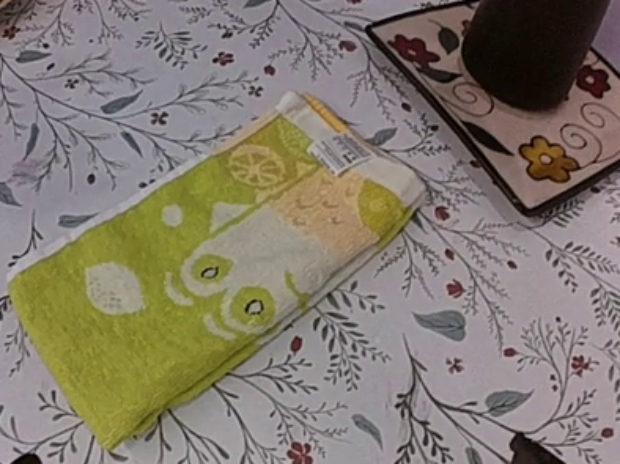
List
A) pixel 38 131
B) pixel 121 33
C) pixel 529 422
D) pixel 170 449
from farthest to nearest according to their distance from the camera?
1. pixel 121 33
2. pixel 38 131
3. pixel 529 422
4. pixel 170 449

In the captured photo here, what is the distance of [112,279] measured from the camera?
0.289 metres

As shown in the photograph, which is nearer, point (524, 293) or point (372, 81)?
point (524, 293)

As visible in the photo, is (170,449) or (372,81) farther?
(372,81)

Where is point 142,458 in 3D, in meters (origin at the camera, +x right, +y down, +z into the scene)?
(-0.086, 0.119, 0.254)

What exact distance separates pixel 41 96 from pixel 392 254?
290mm

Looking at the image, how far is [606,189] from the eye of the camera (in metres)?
0.383

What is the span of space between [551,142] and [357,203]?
0.179m

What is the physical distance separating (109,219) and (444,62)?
29.2 cm

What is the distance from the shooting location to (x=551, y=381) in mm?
298

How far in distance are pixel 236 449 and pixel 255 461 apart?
0.012 meters

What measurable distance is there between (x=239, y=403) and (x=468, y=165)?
0.229m

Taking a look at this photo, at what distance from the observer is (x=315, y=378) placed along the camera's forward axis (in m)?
0.288

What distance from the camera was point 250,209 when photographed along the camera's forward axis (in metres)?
0.323

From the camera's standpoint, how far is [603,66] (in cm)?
43.8

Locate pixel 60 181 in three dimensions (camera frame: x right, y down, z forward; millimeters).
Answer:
(-169, -33, 336)

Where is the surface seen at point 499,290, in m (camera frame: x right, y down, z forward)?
(0.121, 0.037, 0.328)

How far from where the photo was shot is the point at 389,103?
0.402 m

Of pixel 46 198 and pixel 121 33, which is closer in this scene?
pixel 46 198

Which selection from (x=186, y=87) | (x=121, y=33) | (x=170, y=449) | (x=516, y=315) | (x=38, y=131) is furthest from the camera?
(x=121, y=33)

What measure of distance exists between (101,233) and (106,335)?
0.207 ft

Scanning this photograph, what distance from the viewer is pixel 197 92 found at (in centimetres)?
39.0

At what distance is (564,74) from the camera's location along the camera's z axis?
1.199 feet
